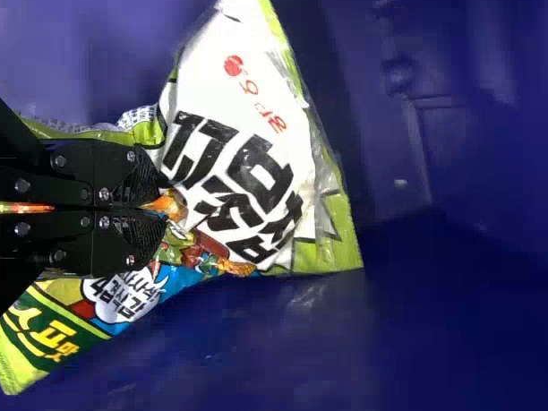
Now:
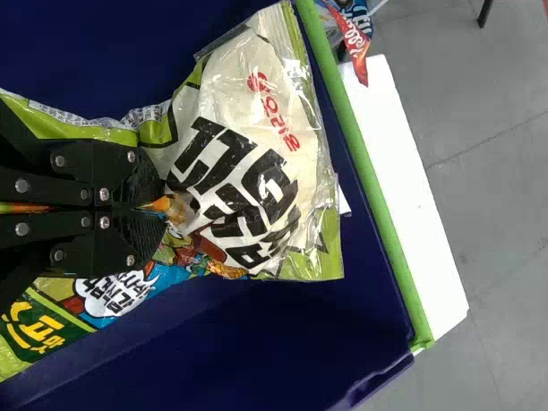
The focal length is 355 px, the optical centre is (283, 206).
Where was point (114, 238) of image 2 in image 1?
on the gripper
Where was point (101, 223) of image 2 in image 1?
on the gripper
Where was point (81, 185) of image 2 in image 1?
on the gripper
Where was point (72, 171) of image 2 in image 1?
on the gripper
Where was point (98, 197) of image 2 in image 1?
on the gripper
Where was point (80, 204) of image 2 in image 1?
on the gripper
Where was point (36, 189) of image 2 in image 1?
on the gripper
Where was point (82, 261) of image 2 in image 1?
on the gripper
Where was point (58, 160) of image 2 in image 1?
on the gripper
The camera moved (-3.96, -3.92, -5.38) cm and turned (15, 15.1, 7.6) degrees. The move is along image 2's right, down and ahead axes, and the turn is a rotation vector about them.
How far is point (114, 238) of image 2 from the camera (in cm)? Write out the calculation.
Match in image 1: it moves with the camera, so can't triangulate
Estimated depth ≈ 12.4 cm
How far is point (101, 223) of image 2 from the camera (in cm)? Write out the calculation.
Match in image 1: it moves with the camera, so can't triangulate
Estimated depth ≈ 11.8 cm
